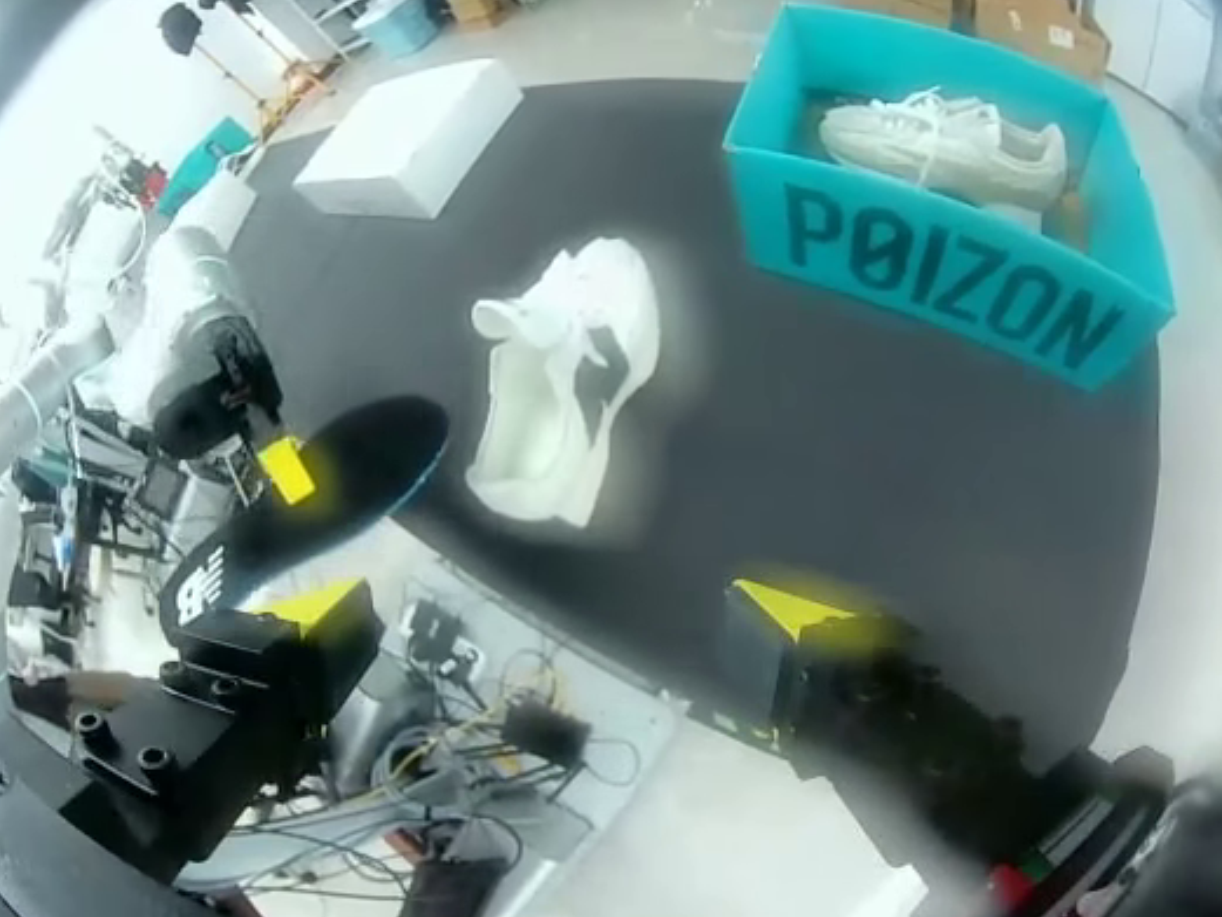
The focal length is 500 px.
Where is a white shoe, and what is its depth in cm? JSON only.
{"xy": [580, 338], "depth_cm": 40.6}
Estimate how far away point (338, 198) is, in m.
0.78
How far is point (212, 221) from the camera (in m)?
1.10
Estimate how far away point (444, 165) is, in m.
0.67
